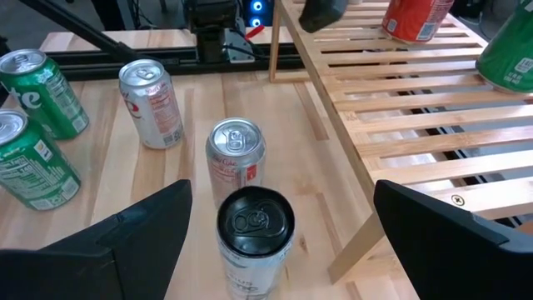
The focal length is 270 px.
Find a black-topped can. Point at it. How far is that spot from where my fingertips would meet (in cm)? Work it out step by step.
Where the fingertips would meet: pixel (292, 194), depth ≈ 10.9 cm
Black-topped can: pixel (253, 233), depth ≈ 18.3 cm
Ahead = object depth − fingertip depth = 18.3 − 10.9 = 7.4 cm
Right of the fingertips ≈ -1.9 cm
Down from the fingertips ≈ 3.9 cm
Straight-line distance = √(ahead² + right² + down²) = √(7.4² + (-1.9)² + 3.9²) = 8.6 cm
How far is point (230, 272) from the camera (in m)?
0.201
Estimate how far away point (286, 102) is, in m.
0.508
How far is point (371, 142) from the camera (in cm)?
22.7
